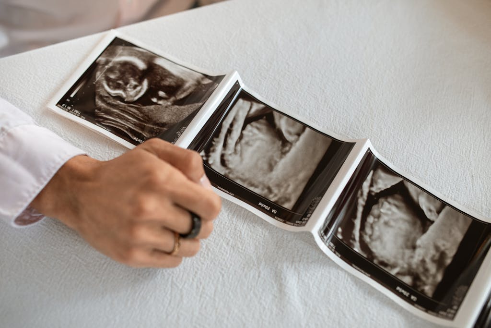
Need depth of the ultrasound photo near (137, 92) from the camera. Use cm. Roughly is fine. Approximately 39 cm
